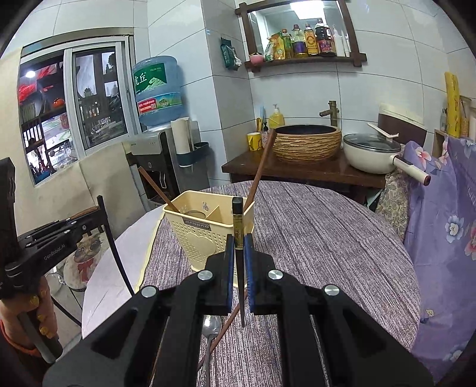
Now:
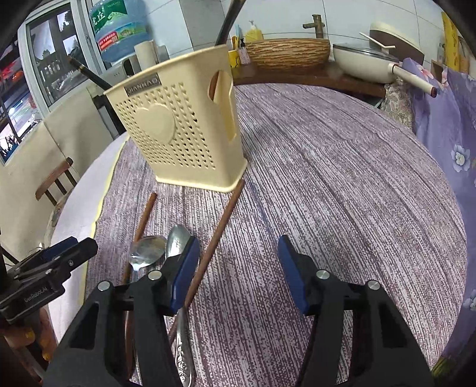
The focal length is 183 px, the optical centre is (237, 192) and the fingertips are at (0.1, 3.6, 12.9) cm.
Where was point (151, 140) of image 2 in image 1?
[195, 249]
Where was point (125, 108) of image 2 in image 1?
[179, 227]
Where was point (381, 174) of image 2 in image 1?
[350, 280]
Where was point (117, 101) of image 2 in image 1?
[174, 220]
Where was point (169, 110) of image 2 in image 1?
[213, 243]
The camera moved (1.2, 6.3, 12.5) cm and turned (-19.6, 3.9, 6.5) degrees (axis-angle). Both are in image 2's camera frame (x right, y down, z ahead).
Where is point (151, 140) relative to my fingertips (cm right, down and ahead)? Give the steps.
Match in image 1: (195, 249)
Lens distortion: too large to triangulate
Estimated depth: about 19.2 cm
Right of the camera: about -10.1 cm
Down from the camera: about -6.1 cm
From the fingertips = (right, down, depth) - fingertips = (-10.1, -6.1, 19.2) - (0.1, 3.6, 12.9) = (-10.2, -9.7, 6.3) cm
Is that point where the fingertips would close? no
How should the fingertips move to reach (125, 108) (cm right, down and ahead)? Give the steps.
Match in image 1: (179, 227)
Lens distortion: too large to triangulate
Estimated depth: about 15.8 cm
Right of the camera: about -12.4 cm
Down from the camera: about -9.3 cm
From the fingertips = (right, down, depth) - fingertips = (-12.4, -9.3, 15.8) - (0.1, 3.6, 12.9) = (-12.5, -12.9, 2.9) cm
Is that point where the fingertips would close? no
